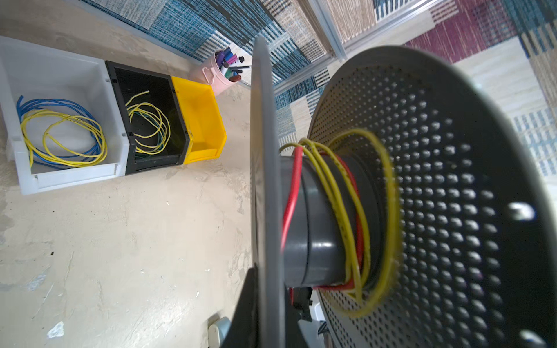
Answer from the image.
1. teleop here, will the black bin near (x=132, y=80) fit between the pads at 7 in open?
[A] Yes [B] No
A
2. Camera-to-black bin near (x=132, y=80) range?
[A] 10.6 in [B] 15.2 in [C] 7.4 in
B
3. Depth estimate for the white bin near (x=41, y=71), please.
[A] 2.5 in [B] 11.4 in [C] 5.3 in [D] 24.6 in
B
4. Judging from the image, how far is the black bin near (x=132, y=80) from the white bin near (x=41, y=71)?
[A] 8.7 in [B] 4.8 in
B
